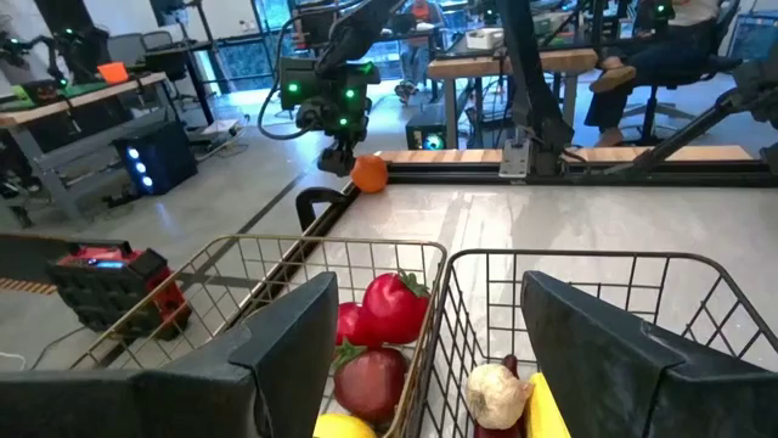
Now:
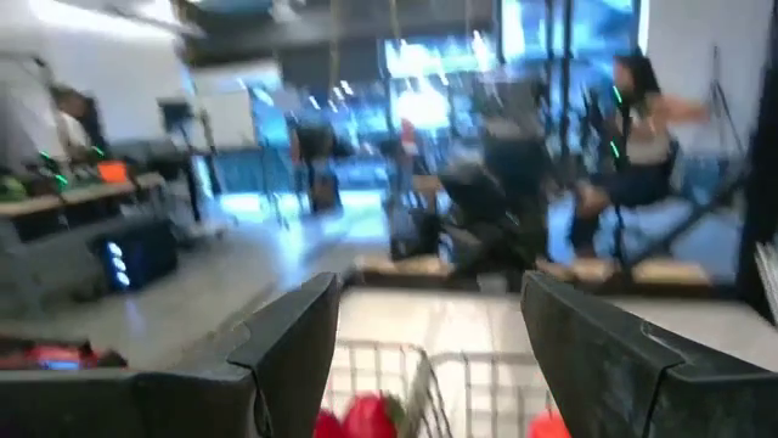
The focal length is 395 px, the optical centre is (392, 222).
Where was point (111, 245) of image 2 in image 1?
[131, 150]
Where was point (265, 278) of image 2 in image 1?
[285, 175]
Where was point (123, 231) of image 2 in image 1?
[138, 135]
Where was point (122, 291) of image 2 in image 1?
[149, 194]
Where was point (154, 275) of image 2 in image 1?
[177, 177]
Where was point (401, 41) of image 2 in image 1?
out of view
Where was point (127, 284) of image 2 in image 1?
[151, 187]
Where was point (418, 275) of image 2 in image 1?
[436, 167]
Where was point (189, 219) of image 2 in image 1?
[200, 118]
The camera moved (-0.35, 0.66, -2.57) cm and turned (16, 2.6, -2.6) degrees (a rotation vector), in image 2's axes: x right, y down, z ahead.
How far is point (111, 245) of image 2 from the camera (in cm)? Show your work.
In image 1: (131, 150)
Lens distortion: small
With the camera's turn undone = (131, 150) rotated by (-16, -2.6, 2.6) degrees = (110, 248)
Parallax in y = 248 - 245 = 3 px, too small to triangulate
Estimated depth ≈ 291.5 cm
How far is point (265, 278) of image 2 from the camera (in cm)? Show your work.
In image 1: (285, 175)
Lens distortion: small
With the camera's turn undone = (285, 175) rotated by (-16, -2.6, 2.6) degrees = (265, 281)
Parallax in y = 281 - 278 = 3 px, too small to triangulate
Estimated depth ≈ 307.0 cm
